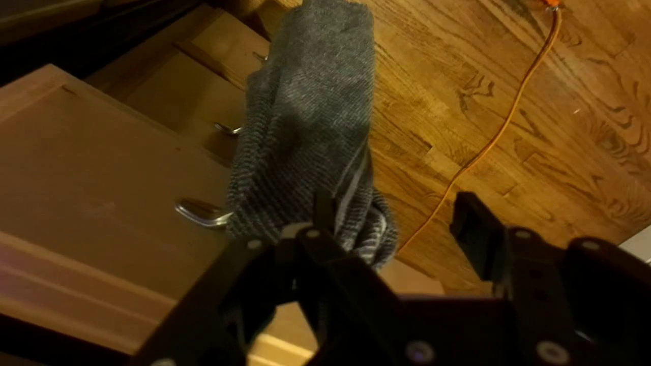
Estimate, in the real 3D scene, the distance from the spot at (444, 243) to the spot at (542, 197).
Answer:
34.1 cm
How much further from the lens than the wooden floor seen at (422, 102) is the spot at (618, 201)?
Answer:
20.4 cm
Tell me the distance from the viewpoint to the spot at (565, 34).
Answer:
93.4 cm
